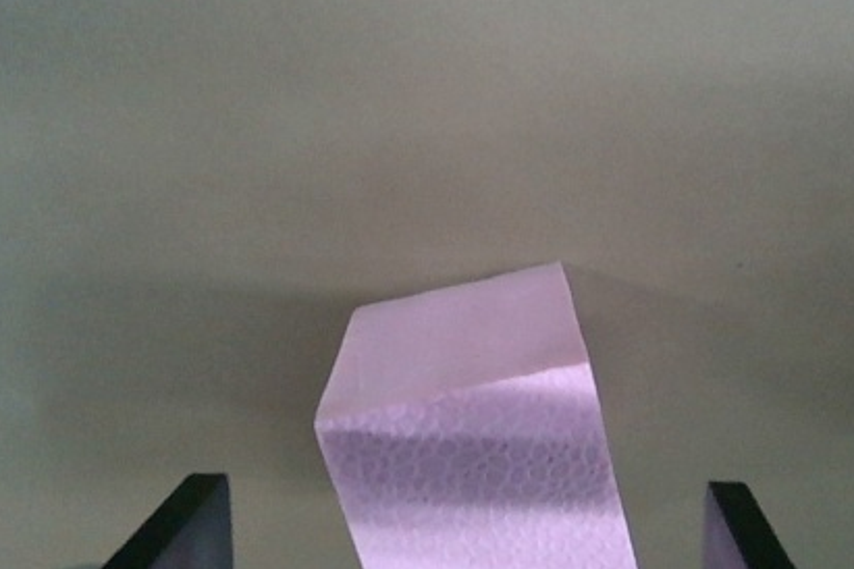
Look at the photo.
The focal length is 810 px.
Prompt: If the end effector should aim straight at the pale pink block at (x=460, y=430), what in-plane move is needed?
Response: Left by 0.2cm / up by 1.9cm.

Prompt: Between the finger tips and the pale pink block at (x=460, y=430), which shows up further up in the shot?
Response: The pale pink block at (x=460, y=430).

